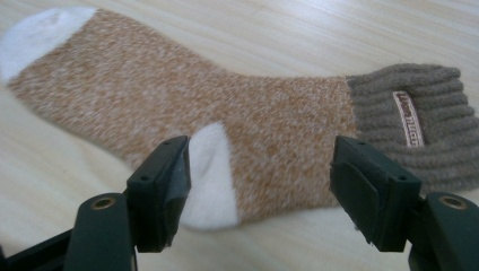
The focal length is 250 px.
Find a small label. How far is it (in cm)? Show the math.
Position in the image: (408, 119)
Edge pixels: (401, 92), (417, 146)
Size in pixels = √((417 − 401)² + (146 − 92)²) = 56 px
Real size ≈ 3.9 cm
Depth = focal length × real size / size in pixels = 250 × 3.9 / 56 = 17.4 cm
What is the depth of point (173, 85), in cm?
18.2
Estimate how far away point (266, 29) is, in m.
0.195
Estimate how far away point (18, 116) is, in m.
0.177
